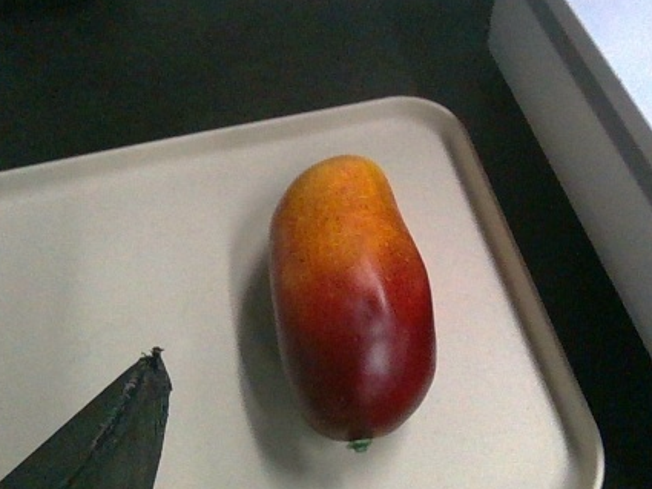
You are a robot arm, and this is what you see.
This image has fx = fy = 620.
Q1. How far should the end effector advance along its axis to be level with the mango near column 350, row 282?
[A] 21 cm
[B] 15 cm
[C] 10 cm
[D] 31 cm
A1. [C]

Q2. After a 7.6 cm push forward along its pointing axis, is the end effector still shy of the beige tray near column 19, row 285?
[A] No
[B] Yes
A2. [B]

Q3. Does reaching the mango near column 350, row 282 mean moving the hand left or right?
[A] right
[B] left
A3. [B]

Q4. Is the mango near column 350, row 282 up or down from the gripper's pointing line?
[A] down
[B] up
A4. [A]

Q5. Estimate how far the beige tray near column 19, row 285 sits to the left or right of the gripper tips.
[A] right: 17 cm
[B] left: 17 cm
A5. [B]

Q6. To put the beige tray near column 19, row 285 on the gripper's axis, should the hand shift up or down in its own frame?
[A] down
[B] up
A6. [A]

